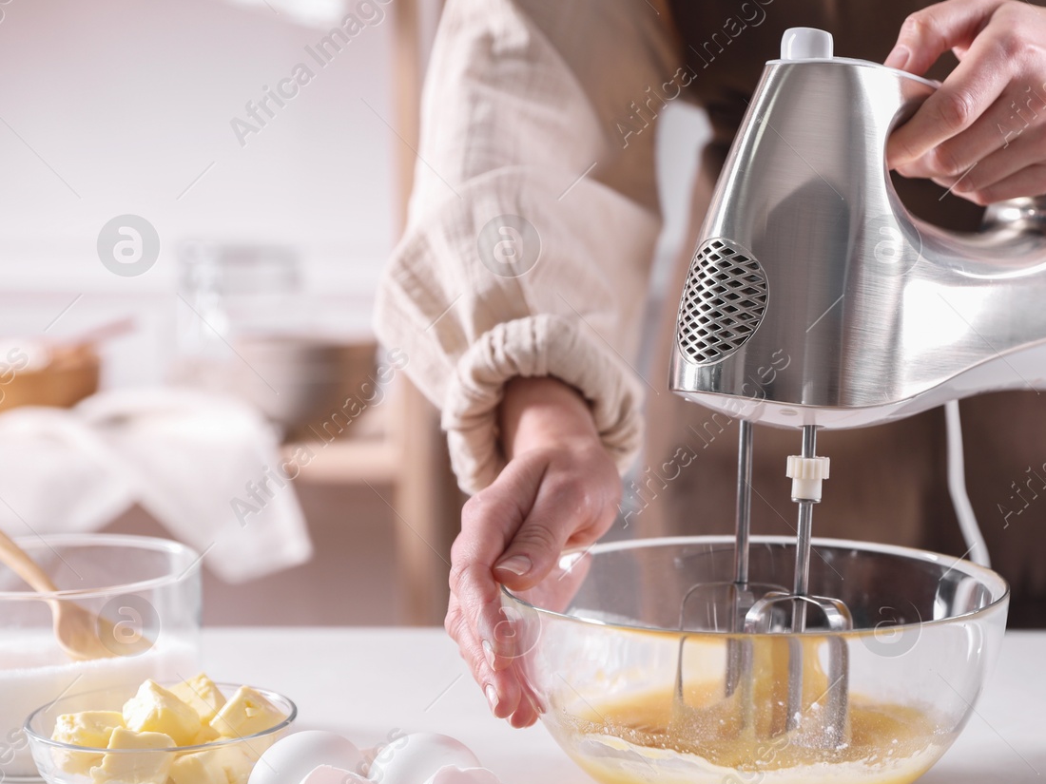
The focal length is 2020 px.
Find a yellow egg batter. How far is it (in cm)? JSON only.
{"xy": [750, 753], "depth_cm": 81.7}
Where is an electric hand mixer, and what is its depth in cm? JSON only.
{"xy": [859, 320], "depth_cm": 77.9}
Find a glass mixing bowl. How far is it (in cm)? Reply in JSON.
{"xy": [745, 678], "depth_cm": 82.4}
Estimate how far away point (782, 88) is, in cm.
78.6
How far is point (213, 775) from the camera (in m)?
0.83
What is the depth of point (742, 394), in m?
0.78
